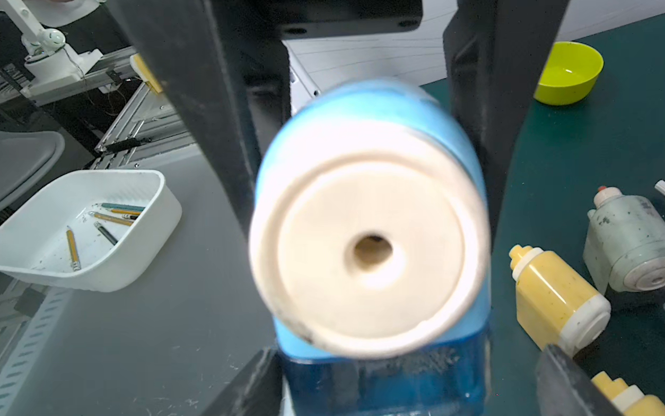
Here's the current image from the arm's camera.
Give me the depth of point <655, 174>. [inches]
14.3 inches
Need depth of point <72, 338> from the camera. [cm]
53.2 centimeters
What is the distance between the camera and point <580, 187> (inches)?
15.4 inches
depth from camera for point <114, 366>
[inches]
19.0 inches
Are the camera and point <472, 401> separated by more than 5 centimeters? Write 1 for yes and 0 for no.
1
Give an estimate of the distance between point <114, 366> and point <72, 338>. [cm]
8.8 centimeters
